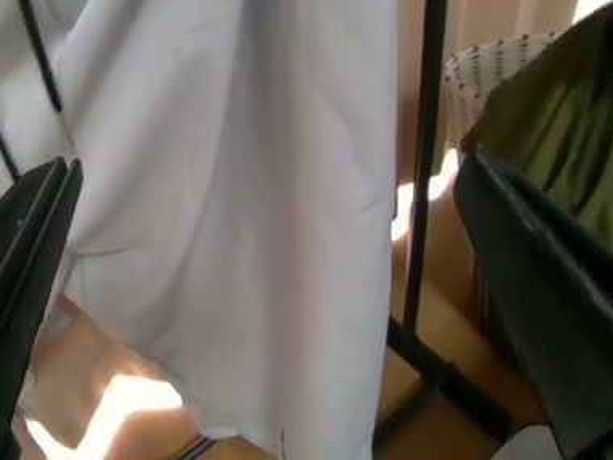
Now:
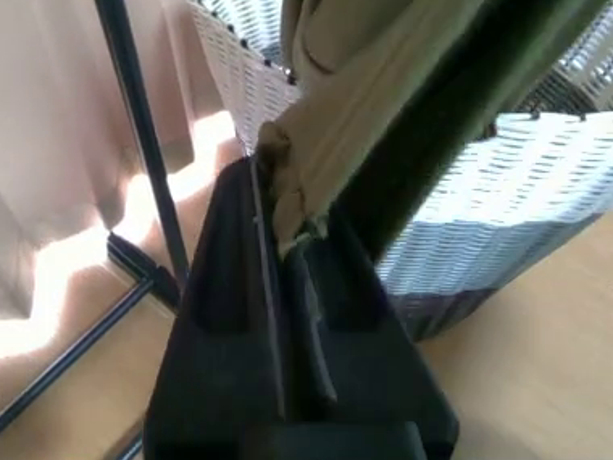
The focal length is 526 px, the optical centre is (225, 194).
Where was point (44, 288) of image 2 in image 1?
hidden
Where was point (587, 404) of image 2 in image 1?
out of view
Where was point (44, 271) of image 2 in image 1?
hidden
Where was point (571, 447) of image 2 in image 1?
out of view
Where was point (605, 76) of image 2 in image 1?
out of view
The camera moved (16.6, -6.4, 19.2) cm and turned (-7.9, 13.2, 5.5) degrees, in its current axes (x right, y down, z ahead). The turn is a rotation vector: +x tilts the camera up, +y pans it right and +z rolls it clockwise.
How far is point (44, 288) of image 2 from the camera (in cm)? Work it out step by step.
Same point in image 1: hidden, so can't triangulate
Estimated depth ≈ 75.4 cm
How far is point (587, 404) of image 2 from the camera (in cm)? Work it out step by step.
Same point in image 1: out of view, so can't triangulate
Estimated depth ≈ 67.0 cm
